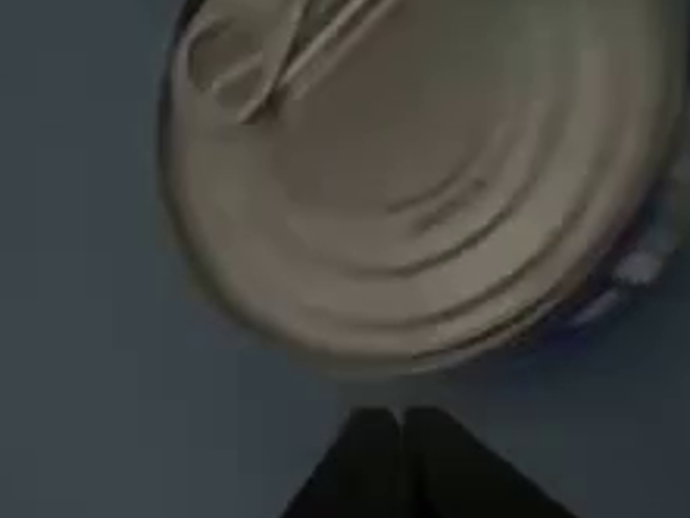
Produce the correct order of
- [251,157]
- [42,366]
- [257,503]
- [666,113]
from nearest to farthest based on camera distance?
1. [666,113]
2. [251,157]
3. [257,503]
4. [42,366]

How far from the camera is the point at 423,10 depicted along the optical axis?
15.1cm

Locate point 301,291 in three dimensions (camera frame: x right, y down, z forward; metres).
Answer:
(-0.007, 0.005, 0.155)

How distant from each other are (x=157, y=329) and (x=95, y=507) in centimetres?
4.1

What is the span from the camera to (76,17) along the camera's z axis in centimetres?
23.4

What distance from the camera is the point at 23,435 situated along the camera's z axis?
0.226m

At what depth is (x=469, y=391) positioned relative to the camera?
177 millimetres

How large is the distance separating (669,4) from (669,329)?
0.052 m

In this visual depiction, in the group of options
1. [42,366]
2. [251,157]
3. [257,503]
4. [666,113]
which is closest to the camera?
[666,113]

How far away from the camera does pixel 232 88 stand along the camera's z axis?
16.2 cm

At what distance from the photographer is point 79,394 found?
219 mm

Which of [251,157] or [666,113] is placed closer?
[666,113]

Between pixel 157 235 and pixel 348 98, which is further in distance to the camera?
pixel 157 235

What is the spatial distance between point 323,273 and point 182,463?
0.231 feet

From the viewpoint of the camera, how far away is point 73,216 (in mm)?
227

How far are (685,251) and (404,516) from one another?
100 millimetres

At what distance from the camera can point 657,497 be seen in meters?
0.160

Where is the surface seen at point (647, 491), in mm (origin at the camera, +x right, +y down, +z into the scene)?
(47, 37, 161)

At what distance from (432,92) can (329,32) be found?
0.020 metres

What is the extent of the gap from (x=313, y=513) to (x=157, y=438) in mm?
136

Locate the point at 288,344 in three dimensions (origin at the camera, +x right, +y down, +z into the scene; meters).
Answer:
(-0.009, 0.013, 0.155)

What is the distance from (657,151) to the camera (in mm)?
137

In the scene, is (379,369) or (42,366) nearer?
(379,369)
